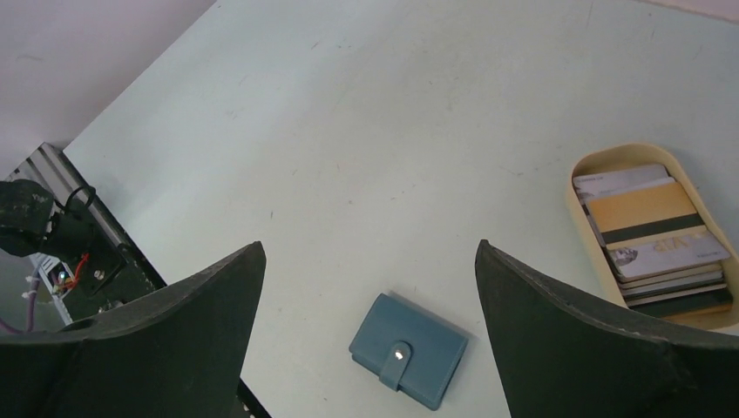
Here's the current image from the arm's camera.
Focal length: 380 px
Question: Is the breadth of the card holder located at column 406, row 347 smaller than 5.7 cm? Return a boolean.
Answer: false

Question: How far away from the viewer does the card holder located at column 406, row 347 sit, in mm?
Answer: Roughly 378 mm from the viewpoint.

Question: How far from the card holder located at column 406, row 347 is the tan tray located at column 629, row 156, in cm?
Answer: They're about 30 cm apart.

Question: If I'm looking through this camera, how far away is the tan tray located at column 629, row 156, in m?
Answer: The tan tray located at column 629, row 156 sits about 0.39 m away.

